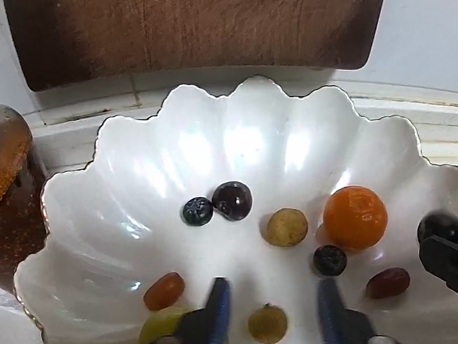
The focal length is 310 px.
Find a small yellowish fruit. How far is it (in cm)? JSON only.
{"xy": [267, 322], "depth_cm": 17.5}
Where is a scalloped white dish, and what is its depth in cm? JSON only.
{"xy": [117, 148], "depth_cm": 19.2}
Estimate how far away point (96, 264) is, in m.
0.170
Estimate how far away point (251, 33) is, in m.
0.183
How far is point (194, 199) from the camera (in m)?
0.218
